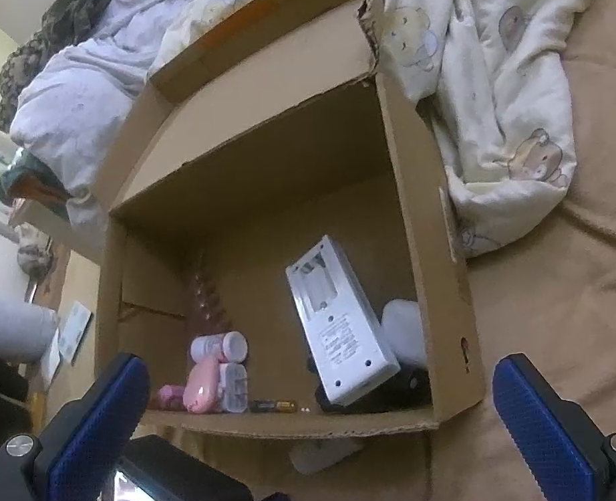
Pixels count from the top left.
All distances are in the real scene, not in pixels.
Judging from the image, how far is point (x=587, y=145) from point (x=166, y=98)? Round it. Tell me briefly.
Around 44 cm.
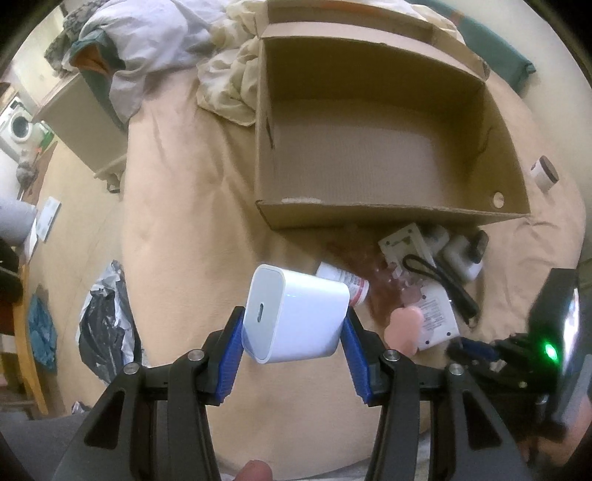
Judging from the image, how far is point (x=405, y=214) from point (x=308, y=416)? Round it. Tell me briefly.
Around 20 cm.
